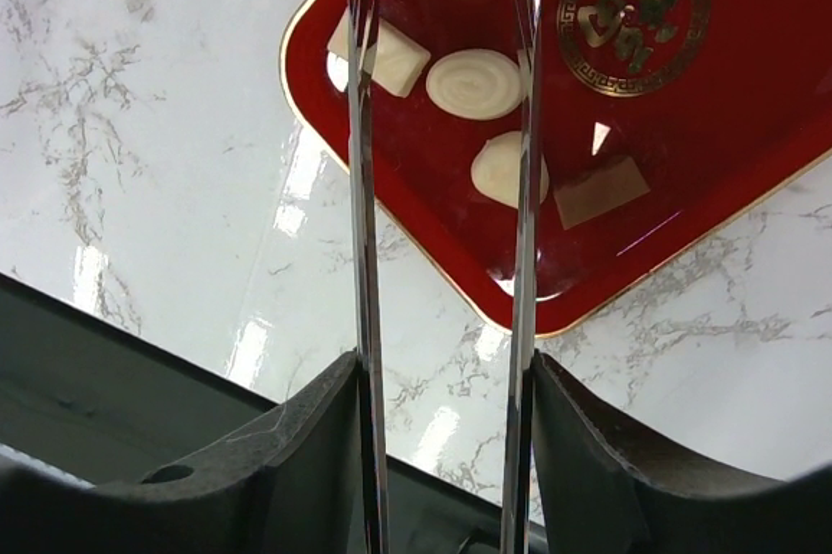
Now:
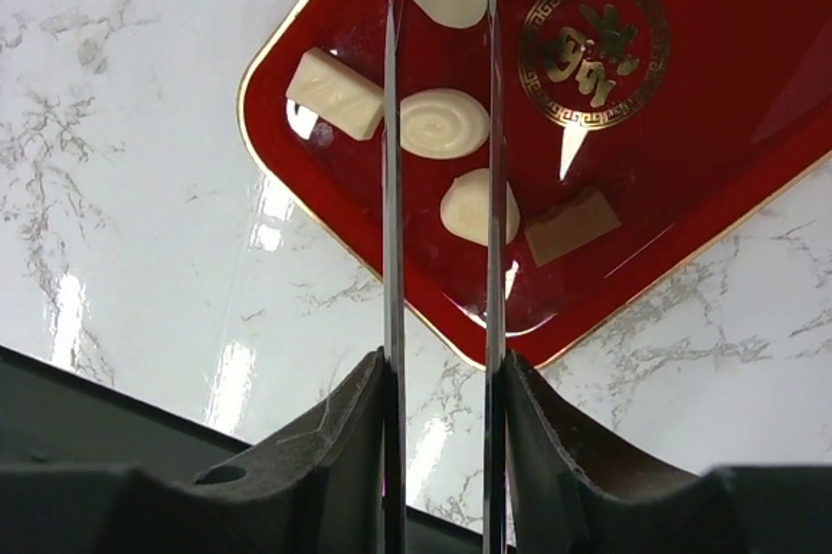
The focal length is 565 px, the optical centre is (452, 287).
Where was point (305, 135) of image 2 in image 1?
[343, 89]
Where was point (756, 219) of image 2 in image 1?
[784, 194]
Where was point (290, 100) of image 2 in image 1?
[330, 52]
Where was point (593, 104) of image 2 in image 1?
[629, 71]
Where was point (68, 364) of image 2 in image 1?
[98, 311]
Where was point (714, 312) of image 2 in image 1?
[737, 288]
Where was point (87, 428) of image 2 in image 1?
[111, 374]
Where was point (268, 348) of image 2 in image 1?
[292, 304]
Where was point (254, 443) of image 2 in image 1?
[272, 399]
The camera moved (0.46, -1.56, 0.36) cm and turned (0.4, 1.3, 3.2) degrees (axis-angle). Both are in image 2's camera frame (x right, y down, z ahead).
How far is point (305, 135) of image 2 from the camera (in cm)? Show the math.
Same point in image 1: (343, 89)
Lens distortion: small
With the camera's turn undone = (343, 89) rotated by (-0.4, -1.3, -3.2) degrees = (319, 99)
Disparity in y = 99 - 135 = -36 px
Pixels from centre = 99 - 287 = -188 px
Depth = (focal length · move down - pixels from centre · move ahead) / disparity = (565 · (-1.56) - (-188) · 0.36) / (-36) = (-881.4 - (-67.68)) / (-36) = -813.72 / (-36) = 22.6 cm
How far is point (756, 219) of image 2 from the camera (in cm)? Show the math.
Same point in image 1: (784, 194)
Lens distortion: small
With the camera's turn undone = (784, 194) rotated by (-0.4, -1.3, -3.2) degrees = (761, 181)
Disparity in y = 181 - 219 = -38 px
Pixels from centre = 181 - 287 = -106 px
Depth = (focal length · move down - pixels from centre · move ahead) / disparity = (565 · (-1.56) - (-106) · 0.36) / (-38) = (-881.4 - (-38.16)) / (-38) = -843.24 / (-38) = 22.2 cm
